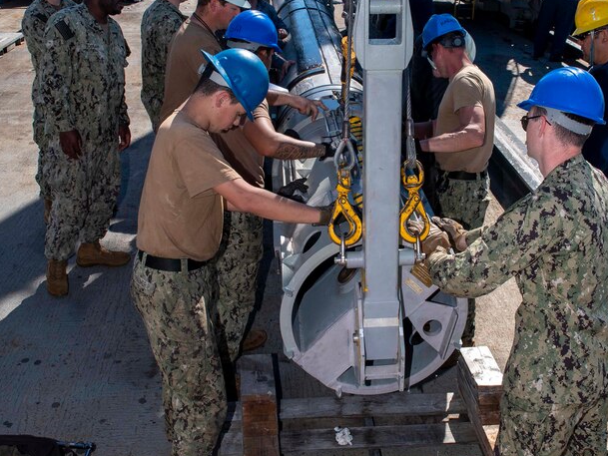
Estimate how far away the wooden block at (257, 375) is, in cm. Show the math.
Endpoints: (256, 353), (256, 394)
True span: about 18.6 cm
Apparent span = 394 - 353 = 41 px
Focal length: about 700 px
Depth = focal length * true span / apparent span = 700 * 18.6 / 41 = 317.6 cm
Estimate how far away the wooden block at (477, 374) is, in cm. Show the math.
Endpoints: (464, 347), (497, 410)
True span: about 33.3 cm
Apparent span = sqrt((497 - 464)^2 + (410 - 347)^2) = 71 px
Depth = focal length * true span / apparent span = 700 * 33.3 / 71 = 328.3 cm
